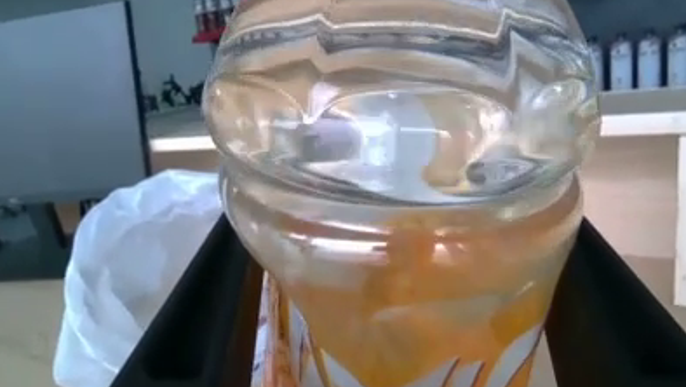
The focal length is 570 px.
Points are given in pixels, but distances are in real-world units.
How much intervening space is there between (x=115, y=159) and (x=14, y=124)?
229 millimetres

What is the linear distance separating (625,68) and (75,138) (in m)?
1.731

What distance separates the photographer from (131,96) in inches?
34.08

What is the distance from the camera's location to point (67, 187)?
36.92 inches

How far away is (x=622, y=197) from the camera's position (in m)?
0.611

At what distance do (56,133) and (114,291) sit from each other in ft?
1.372

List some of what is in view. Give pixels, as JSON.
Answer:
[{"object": "bottle", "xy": [401, 264]}]

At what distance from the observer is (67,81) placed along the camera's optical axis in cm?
91.6

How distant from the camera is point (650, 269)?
1.912ft

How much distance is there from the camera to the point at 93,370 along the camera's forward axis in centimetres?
51.1

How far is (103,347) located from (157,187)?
7.85 inches

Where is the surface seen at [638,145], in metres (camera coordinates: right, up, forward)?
(0.305, 0.049, 0.585)

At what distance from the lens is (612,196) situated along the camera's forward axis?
2.024 feet

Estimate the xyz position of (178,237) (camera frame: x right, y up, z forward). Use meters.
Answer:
(-0.203, -0.056, 0.703)

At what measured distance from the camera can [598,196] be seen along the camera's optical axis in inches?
24.64
